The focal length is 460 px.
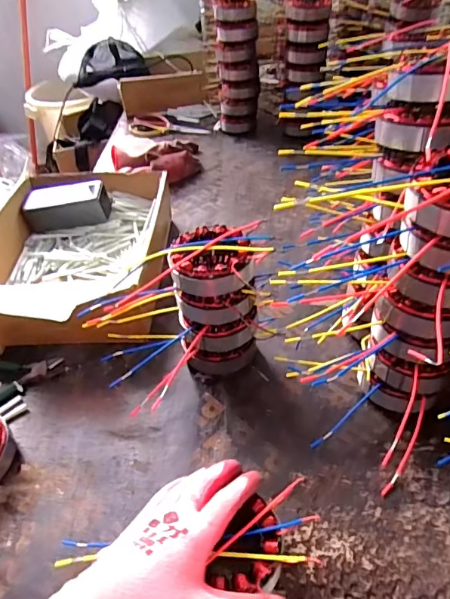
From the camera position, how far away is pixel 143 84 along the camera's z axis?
1.12 metres

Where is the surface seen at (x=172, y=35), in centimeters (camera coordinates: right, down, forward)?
(-15.9, -80.4, 140.0)

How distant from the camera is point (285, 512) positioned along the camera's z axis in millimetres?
414

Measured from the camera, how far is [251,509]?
0.38 metres

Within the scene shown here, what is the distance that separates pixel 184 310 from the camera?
49.8cm

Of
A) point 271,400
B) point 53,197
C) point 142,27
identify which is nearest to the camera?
point 271,400

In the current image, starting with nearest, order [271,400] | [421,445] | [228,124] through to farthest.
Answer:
[421,445], [271,400], [228,124]

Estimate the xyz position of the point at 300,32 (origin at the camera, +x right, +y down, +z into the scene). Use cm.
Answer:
(14.7, -51.9, 89.4)

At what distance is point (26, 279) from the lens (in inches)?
26.55

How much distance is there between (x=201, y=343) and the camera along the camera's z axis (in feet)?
1.65

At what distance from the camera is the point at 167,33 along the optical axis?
4.562 feet

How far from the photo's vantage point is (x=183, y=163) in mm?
906

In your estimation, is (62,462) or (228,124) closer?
(62,462)

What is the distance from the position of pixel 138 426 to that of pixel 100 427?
0.134ft

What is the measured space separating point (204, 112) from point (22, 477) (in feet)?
3.18

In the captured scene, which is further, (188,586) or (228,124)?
(228,124)

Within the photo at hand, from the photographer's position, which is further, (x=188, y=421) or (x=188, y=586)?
(x=188, y=421)

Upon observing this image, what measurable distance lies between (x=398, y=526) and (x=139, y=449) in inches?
9.91

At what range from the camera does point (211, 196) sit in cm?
86.4

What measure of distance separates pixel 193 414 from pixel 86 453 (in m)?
0.12

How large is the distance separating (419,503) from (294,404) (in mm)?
149

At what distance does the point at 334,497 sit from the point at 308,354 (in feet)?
0.58

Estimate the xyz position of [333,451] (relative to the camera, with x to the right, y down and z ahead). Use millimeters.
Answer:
(107, 151, 456)
